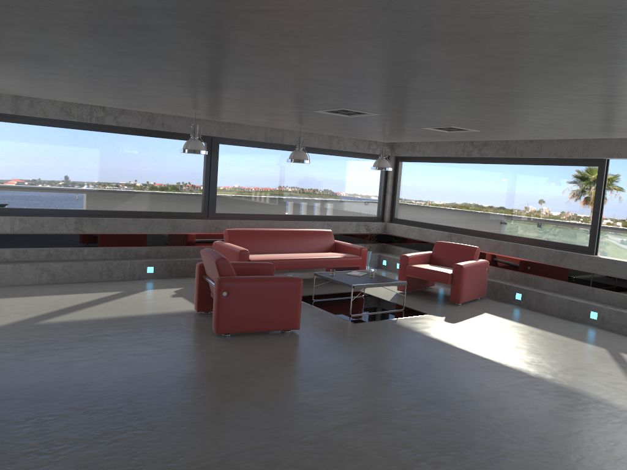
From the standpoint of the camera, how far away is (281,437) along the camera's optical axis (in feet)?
12.7

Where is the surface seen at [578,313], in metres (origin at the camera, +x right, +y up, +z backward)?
(3.96, -1.17, -8.13)

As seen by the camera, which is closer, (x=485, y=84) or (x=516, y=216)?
(x=485, y=84)

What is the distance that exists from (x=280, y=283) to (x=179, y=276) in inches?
140

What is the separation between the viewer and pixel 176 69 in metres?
4.35

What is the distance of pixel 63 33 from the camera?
134 inches

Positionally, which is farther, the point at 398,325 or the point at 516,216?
the point at 516,216

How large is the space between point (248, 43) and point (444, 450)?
3.06m

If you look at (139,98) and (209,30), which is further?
(139,98)

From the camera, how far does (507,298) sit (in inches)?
360

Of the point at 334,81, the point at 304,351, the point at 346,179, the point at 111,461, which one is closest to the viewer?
the point at 111,461

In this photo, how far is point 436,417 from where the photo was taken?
4.41 meters

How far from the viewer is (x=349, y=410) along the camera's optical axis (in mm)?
4406

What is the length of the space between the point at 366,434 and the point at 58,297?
5.12 m

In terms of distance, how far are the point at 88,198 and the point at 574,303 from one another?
7745 millimetres

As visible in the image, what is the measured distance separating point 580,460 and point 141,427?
10.3 feet

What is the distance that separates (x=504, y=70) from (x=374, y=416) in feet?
9.04

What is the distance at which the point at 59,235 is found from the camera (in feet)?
27.7

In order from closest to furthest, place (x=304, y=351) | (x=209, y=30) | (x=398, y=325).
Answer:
(x=209, y=30), (x=304, y=351), (x=398, y=325)

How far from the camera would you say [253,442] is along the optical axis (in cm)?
378

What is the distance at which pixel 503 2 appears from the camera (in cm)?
226

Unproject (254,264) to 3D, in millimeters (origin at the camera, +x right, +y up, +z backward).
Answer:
(-785, -386, -7213)

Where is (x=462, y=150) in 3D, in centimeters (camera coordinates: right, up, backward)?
(286, 163, -1041)
